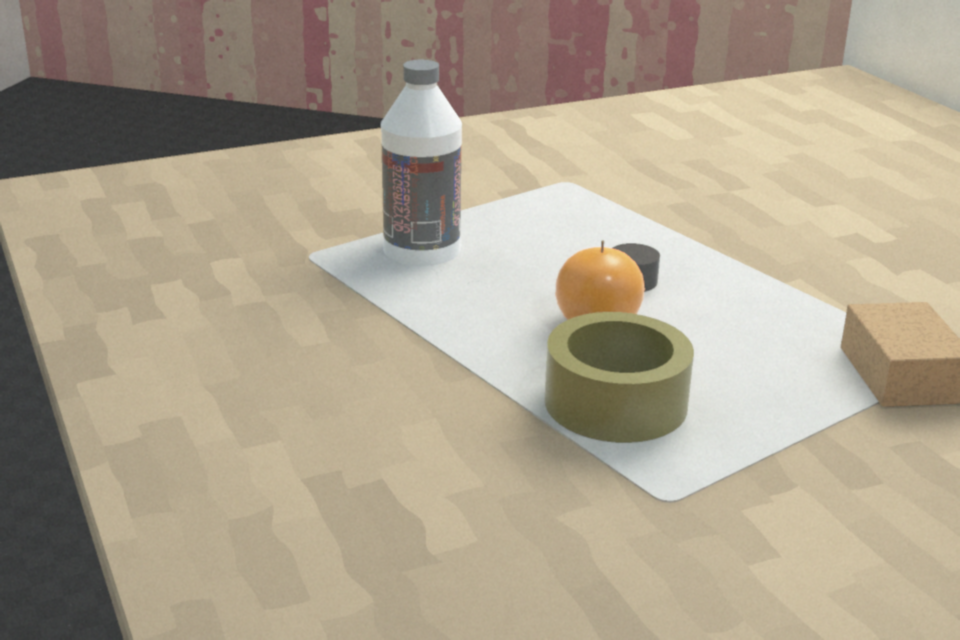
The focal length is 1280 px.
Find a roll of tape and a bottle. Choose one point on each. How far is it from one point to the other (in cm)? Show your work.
Roll of tape: pixel (614, 394), depth ≈ 87.5 cm
Bottle: pixel (421, 171), depth ≈ 109.4 cm
Offset across the image ≈ 22.7 cm
Depth offset = 109.4 - 87.5 = 21.9 cm
Total distance = √(offset across the image² + depth offset²) = √(22.7² + 21.9²) = 31.5 cm
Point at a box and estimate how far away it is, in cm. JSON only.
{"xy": [903, 353], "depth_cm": 93.1}
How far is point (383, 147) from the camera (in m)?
1.107
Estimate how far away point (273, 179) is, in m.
1.313
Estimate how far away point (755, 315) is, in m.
1.064
